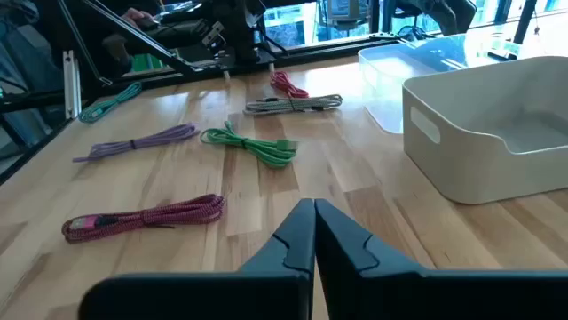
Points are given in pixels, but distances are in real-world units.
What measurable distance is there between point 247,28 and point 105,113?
1.137ft

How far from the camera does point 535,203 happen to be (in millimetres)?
262

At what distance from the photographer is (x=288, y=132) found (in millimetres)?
427

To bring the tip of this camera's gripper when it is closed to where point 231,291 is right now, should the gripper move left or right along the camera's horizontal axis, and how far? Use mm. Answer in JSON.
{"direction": "left", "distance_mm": 18}

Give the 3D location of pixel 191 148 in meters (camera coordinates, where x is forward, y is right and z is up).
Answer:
(0.421, -0.144, 0.017)

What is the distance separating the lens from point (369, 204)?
0.287 meters

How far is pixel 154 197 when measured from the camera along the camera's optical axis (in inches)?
13.28

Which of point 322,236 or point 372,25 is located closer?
point 322,236

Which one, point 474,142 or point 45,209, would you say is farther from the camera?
point 45,209

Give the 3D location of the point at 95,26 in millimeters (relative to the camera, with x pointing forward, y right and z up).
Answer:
(617, -422, 291)

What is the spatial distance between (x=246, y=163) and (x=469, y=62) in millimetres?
392

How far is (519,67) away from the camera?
1.100 feet

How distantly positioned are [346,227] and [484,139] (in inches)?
7.91

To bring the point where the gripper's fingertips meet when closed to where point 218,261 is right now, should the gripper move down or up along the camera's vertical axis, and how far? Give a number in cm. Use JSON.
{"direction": "down", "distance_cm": 7.1}

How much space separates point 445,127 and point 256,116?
0.307 m

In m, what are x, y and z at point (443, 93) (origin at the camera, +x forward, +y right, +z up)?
(0.341, 0.183, 0.079)

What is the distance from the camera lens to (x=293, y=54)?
2.383 feet

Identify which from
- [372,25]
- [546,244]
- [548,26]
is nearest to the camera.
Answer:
[546,244]

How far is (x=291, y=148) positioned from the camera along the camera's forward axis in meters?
0.365

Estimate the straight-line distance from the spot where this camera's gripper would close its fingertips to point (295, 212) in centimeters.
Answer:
1.9

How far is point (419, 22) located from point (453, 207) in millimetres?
3588

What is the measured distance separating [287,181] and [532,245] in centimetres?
22.7

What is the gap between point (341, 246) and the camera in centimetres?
6.8

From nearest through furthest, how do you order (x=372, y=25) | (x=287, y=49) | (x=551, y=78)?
(x=551, y=78)
(x=287, y=49)
(x=372, y=25)

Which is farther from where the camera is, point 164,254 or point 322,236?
point 164,254

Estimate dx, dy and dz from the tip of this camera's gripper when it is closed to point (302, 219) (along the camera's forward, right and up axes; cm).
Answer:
(-2.4, -0.7, 0.1)

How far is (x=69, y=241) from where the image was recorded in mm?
291
